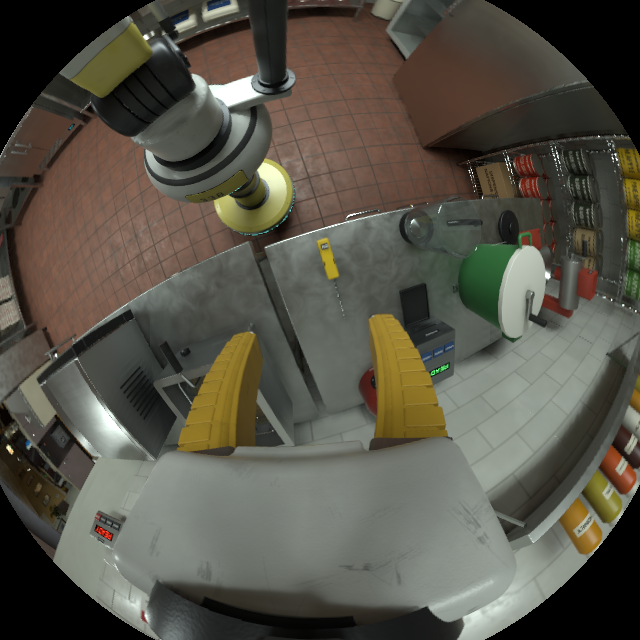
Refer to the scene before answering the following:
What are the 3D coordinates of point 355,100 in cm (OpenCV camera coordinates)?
(26.5, -163.7, 100.7)

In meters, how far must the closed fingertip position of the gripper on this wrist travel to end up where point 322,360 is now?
0.51

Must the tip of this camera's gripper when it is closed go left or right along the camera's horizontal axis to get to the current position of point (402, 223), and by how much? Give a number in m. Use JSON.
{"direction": "right", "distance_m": 0.233}

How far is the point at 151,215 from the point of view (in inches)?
44.49

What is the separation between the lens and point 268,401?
47.3cm

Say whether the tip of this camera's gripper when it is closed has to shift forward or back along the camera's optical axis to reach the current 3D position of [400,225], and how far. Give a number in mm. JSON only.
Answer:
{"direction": "forward", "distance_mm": 374}

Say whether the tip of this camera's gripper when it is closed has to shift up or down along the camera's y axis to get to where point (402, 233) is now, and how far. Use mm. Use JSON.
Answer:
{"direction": "up", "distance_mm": 259}

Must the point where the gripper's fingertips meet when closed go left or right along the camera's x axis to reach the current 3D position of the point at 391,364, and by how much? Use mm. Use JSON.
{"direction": "right", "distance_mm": 38}

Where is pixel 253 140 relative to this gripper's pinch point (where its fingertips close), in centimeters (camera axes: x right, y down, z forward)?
(-13.4, -39.1, 16.1)

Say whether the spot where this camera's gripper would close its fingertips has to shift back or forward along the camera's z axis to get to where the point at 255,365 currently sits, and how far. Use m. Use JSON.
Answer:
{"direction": "back", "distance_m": 0.026}

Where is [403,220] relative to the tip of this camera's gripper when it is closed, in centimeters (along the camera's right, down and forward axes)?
(23.5, -29.0, 35.6)

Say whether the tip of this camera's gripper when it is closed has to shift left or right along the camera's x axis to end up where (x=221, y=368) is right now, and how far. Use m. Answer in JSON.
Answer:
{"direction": "left", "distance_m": 0.050}

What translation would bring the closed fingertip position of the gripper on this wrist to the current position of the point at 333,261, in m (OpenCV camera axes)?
(0.040, -0.168, 0.381)

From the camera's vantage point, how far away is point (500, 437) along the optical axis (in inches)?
16.12

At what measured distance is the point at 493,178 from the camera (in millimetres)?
1014

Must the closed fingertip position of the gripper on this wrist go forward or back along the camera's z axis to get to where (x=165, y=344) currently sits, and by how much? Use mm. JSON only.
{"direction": "forward", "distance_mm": 176}

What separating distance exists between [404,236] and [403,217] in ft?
0.18

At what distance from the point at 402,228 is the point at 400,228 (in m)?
0.01

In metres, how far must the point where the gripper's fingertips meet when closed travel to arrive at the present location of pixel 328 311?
0.45

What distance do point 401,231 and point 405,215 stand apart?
0.05 metres
